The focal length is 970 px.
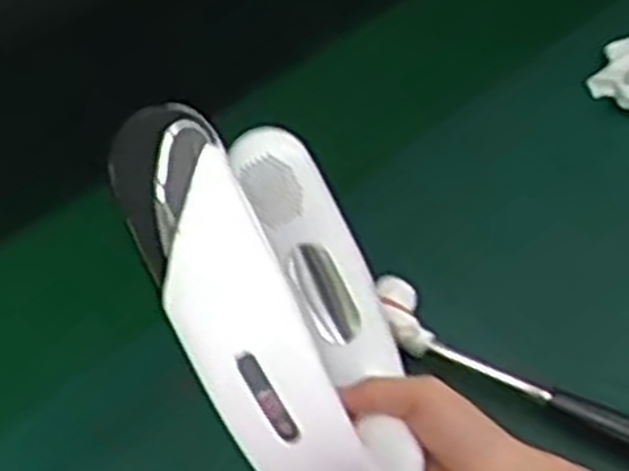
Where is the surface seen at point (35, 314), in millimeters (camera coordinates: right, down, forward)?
(-177, 50, 611)

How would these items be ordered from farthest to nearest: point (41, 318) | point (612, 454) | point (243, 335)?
point (41, 318) > point (612, 454) > point (243, 335)

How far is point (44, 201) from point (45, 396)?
5.18 inches

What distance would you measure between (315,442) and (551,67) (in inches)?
16.74

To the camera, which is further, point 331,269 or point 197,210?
point 331,269

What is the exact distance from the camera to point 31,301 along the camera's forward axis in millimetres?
607

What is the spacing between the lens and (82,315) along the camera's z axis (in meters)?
0.604

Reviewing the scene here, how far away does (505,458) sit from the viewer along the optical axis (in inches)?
19.14

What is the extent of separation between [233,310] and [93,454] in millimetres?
281

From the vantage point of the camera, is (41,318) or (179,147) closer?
(179,147)

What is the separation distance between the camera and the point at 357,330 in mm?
538

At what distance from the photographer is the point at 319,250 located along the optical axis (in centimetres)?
53.4

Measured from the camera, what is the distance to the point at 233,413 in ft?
1.283

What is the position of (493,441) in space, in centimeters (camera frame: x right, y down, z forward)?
(9.1, 10.5, 49.2)

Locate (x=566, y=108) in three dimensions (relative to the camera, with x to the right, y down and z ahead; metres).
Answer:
(0.182, -0.092, 0.702)

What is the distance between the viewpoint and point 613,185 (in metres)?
0.702

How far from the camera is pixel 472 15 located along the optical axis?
0.690m

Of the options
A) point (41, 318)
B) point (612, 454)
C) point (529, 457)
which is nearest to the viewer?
point (529, 457)

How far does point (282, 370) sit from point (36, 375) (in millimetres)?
289

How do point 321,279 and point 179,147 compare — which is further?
point 321,279

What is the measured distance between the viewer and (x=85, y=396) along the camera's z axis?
619 mm

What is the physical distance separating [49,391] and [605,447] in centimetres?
34.3

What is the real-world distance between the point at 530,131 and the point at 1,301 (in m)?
0.397
